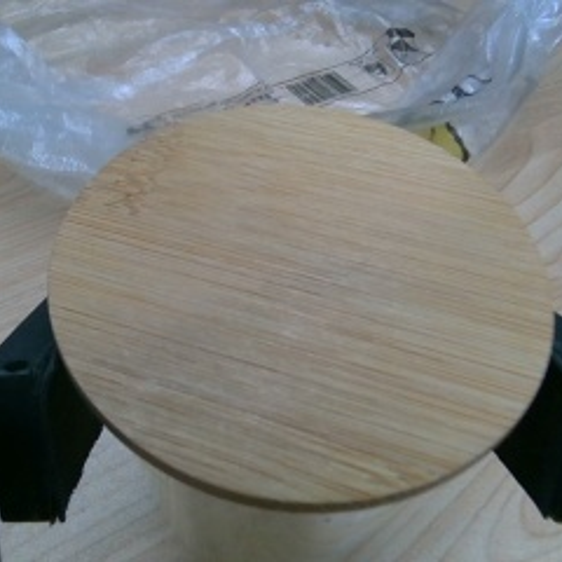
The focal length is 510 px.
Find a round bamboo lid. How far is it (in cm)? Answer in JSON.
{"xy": [293, 293], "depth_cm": 6.9}
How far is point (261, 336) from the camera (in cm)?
6.5
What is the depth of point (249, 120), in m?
0.090
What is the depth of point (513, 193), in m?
0.272
